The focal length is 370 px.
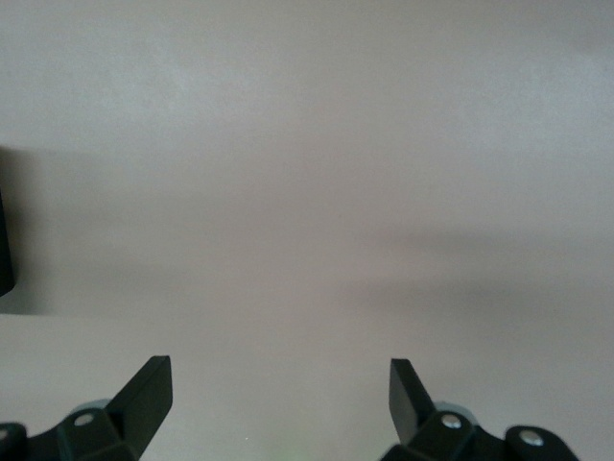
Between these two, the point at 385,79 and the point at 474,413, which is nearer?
the point at 385,79

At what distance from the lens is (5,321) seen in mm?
575

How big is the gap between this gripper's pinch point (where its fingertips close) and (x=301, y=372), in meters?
0.448

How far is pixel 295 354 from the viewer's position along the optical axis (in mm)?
576

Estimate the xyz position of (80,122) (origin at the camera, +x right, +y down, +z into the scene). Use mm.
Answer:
(-315, -150, 505)

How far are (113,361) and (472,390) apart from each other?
22.49 inches

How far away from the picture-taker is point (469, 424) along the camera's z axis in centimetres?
10.2

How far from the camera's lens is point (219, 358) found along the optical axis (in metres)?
0.580

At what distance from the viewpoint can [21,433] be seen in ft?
0.382

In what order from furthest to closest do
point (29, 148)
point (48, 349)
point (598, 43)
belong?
point (48, 349)
point (29, 148)
point (598, 43)

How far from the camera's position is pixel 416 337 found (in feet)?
1.850

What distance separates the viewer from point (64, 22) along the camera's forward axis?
477 millimetres

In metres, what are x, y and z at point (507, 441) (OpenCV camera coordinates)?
(0.053, 0.056, 0.098)

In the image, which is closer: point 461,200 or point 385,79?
point 385,79

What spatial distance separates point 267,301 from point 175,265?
146 millimetres

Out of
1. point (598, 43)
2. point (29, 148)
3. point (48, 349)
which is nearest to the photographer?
point (598, 43)

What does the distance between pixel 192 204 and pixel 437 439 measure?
0.482m

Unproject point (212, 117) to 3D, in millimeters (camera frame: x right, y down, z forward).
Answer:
(-131, -154, 500)

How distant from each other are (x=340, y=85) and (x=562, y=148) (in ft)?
1.025

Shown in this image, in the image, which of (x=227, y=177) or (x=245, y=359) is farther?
(x=245, y=359)

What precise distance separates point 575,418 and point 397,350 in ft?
1.025

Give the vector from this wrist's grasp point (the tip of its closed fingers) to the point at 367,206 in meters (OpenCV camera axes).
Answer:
(0.093, -0.096, 0.357)

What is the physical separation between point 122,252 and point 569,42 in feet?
2.195

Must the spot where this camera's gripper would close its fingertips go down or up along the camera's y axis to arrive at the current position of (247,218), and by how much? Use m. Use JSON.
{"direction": "up", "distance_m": 0.079}

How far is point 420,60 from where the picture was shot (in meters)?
0.477

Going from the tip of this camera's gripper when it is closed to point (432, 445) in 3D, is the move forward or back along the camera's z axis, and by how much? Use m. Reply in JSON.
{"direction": "back", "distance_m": 0.068}

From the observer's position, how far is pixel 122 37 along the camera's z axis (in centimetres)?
48.0
